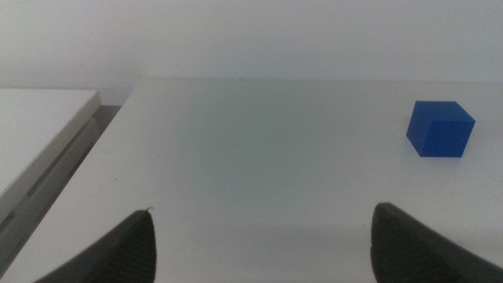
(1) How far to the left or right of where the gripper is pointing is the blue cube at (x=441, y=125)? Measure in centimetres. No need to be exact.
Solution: Right: 21 cm
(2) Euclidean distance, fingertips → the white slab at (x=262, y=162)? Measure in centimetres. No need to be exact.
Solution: Approx. 30 cm
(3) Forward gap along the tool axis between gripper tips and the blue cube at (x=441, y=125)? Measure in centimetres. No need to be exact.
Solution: Approx. 28 cm
